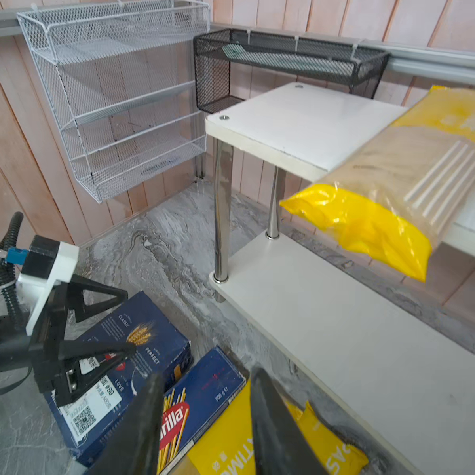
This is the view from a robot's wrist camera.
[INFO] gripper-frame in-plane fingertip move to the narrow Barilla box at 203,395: left 0.7 centimetres / down 29.0 centimetres
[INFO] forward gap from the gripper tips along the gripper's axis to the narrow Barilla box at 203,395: 19.2 centimetres
